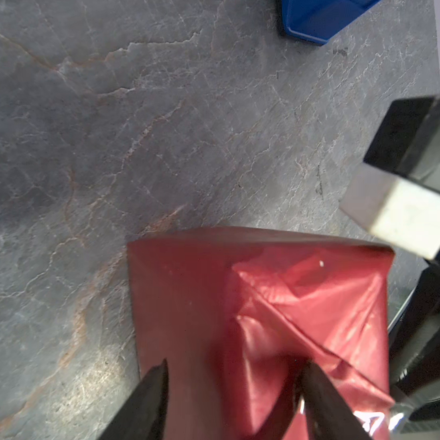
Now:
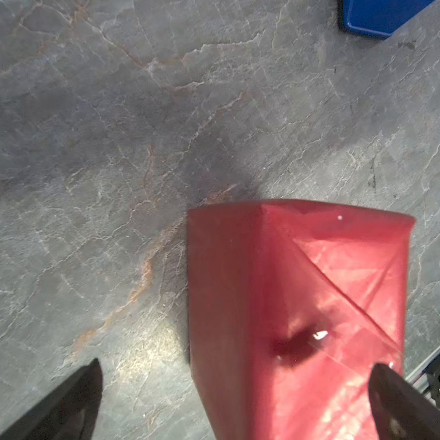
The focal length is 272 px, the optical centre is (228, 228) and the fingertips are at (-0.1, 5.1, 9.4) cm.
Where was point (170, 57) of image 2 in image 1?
[88, 57]
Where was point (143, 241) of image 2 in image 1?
[71, 290]
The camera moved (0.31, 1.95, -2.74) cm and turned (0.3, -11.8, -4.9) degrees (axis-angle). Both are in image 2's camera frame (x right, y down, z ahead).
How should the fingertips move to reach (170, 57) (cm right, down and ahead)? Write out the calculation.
Match in image 1: (88, 57)
Lens distortion: small
With the camera's turn undone = (88, 57) rotated by (-0.3, 11.8, 4.9) degrees = (167, 63)
Shift in y = 63 - 57 = 6 px, too small to triangulate
Estimated depth ≈ 20.1 cm
Right of the camera ≈ -4.3 cm
Down from the camera ≈ -11.8 cm
Offset = (right, down, depth) - fingertips = (-4.3, -11.8, 20.1) - (-0.1, 5.1, 9.4) = (-4.2, -16.9, 10.7) cm
Is that point where the fingertips would close? no
